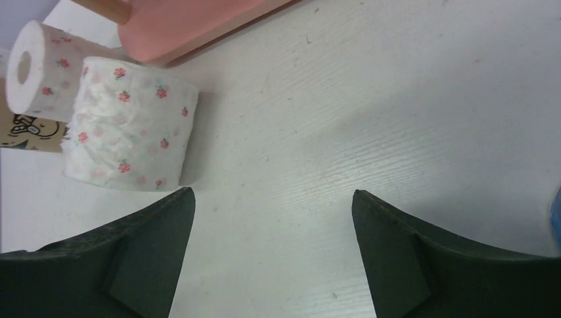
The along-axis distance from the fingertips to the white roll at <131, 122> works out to 107 millimetres.
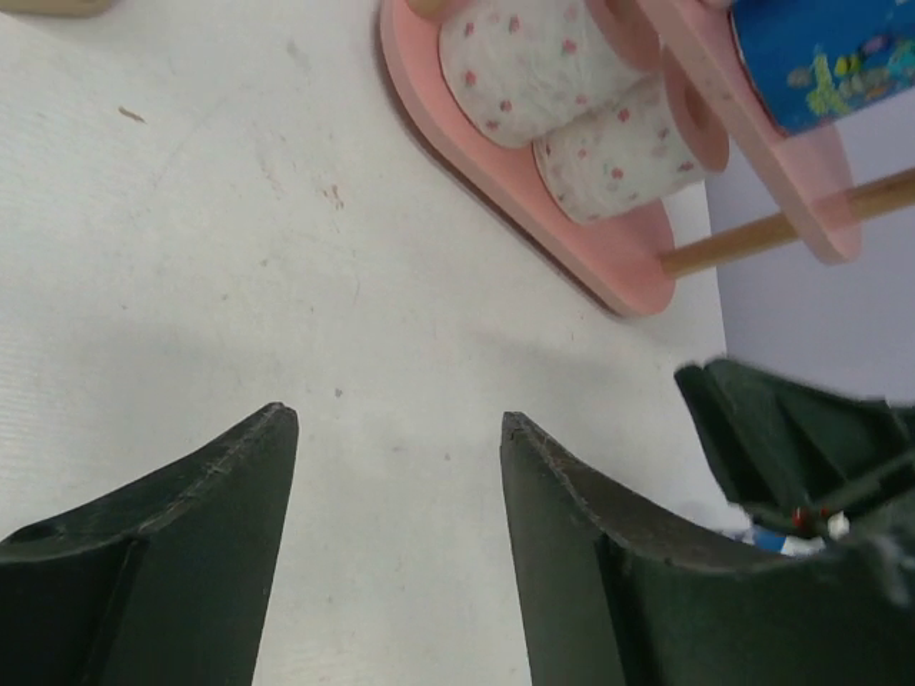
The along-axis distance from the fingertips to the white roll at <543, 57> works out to 321 millimetres.
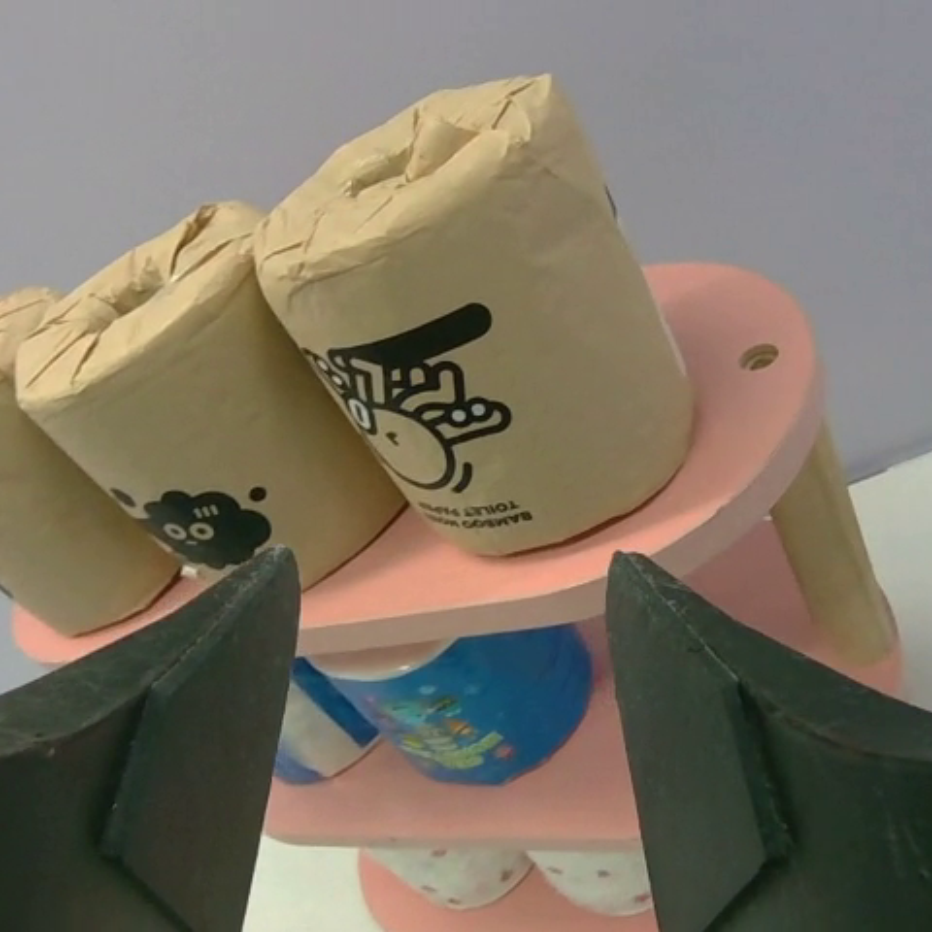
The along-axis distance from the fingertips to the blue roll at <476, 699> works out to 77 millimetres.
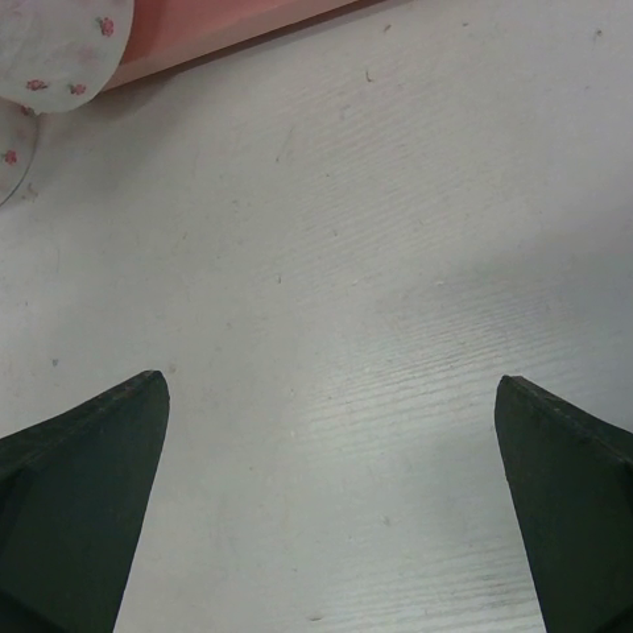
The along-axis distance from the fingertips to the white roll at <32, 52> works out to 214 millimetres.
